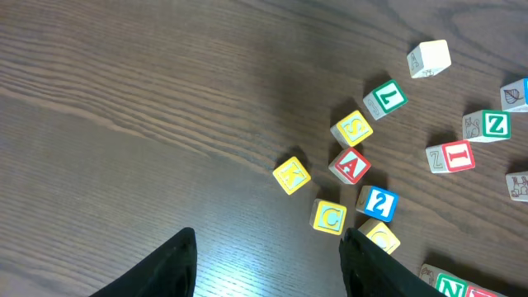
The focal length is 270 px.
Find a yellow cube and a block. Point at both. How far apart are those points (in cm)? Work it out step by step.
Yellow cube: at (328, 213), depth ≈ 27.6 cm
Block: at (427, 58), depth ≈ 29.2 cm
Gap in the image plane ≈ 20.1 cm
Depth gap = 29.2 - 27.6 = 1.6 cm
Distance = sqrt(gap in the image plane^2 + depth gap^2) = sqrt(20.1^2 + 1.6^2) = 20.2 cm
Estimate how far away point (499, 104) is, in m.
0.316
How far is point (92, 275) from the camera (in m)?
0.302
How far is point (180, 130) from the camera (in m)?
0.319
